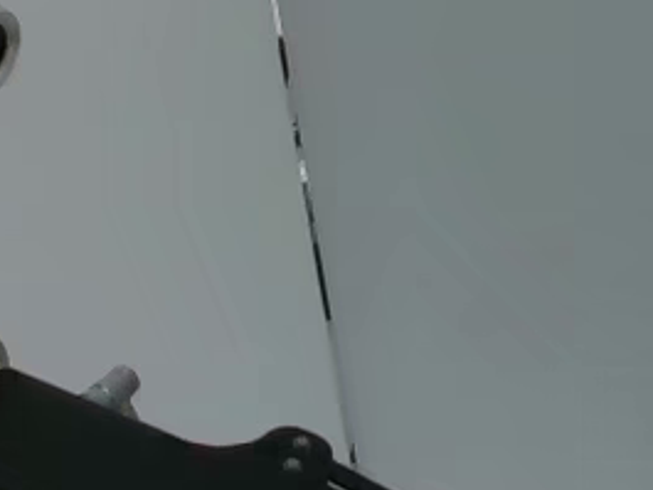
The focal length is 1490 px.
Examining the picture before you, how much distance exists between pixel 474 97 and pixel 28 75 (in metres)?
0.286

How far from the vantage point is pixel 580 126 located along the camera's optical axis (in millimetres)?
760

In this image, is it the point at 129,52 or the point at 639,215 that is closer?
the point at 639,215

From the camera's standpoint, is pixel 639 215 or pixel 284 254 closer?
pixel 639 215

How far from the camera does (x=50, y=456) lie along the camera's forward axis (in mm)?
381

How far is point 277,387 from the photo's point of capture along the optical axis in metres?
1.020

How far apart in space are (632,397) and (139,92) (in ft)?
1.260

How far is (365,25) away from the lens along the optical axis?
91.4 centimetres

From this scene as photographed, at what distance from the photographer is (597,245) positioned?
2.525ft

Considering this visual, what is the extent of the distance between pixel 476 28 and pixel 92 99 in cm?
26.9

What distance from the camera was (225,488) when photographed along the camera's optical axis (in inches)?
15.03

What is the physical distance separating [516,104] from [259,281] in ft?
0.904

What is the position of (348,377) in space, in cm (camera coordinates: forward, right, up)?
(102.8, 1.5, -9.1)

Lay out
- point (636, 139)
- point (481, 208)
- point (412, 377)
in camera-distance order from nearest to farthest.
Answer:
point (636, 139) < point (481, 208) < point (412, 377)

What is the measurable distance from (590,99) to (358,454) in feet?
1.256

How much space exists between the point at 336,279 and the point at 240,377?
92 mm

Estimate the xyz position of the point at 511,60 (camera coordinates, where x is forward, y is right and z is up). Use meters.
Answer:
(0.797, 0.100, 0.100)

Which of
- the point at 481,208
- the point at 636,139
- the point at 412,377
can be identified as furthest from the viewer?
the point at 412,377

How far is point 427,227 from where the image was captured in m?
0.903

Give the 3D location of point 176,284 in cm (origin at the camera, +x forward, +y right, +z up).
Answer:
(98.4, -9.8, -2.5)

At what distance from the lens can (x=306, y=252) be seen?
3.367ft

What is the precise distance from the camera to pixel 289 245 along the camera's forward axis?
3.347 feet
